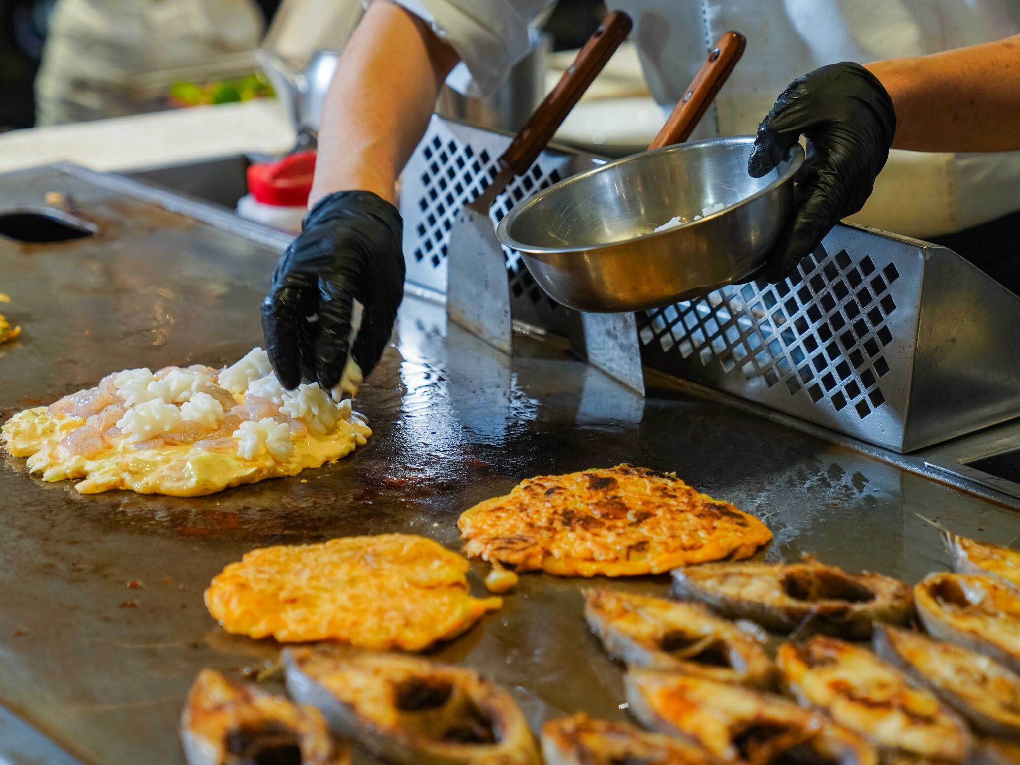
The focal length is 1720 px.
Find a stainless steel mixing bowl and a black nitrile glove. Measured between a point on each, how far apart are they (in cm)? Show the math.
Stainless steel mixing bowl: pixel (626, 215), depth ≈ 134.6 cm
Black nitrile glove: pixel (831, 151), depth ≈ 121.6 cm
Offset across the image ≈ 13.9 cm
Depth offset = 134.6 − 121.6 = 13.0 cm
Straight-line distance = √(offset across the image² + depth offset²) = √(13.9² + 13.0²) = 19.0 cm
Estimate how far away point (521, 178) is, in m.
1.529
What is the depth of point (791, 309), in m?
1.329
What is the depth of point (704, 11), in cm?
150.5
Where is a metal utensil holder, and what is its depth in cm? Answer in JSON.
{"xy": [787, 334], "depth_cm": 133.2}
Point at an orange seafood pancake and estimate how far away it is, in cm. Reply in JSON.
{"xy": [610, 525], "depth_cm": 117.6}
